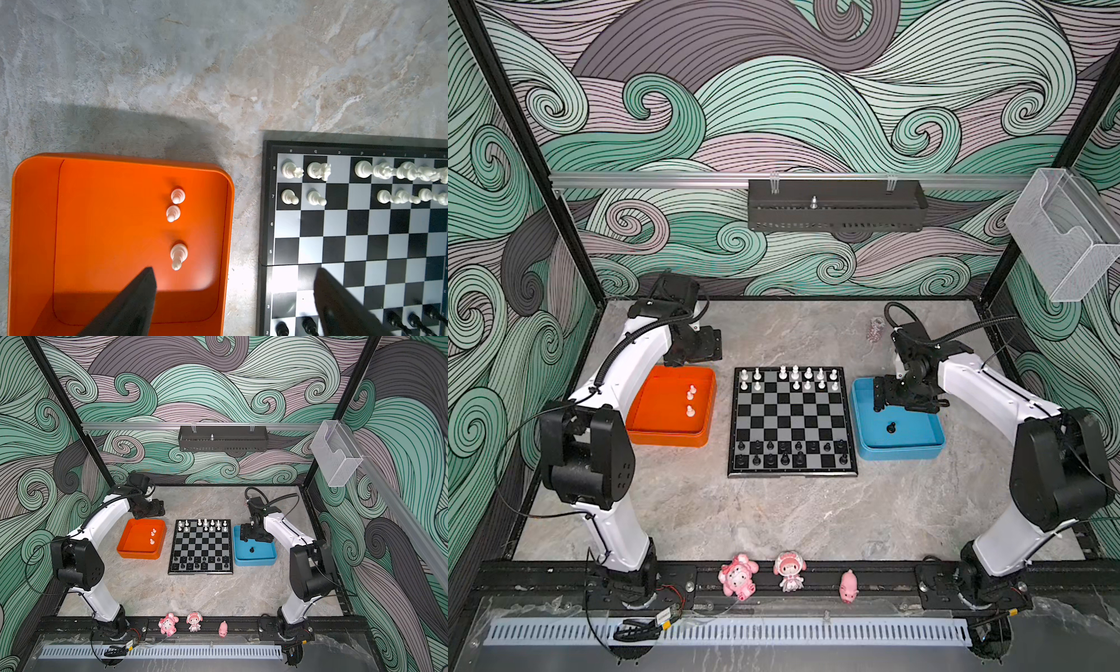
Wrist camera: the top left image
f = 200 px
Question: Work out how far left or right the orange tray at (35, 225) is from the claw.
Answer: 0.19 m to the left

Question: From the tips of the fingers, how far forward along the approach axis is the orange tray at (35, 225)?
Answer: approximately 0.09 m

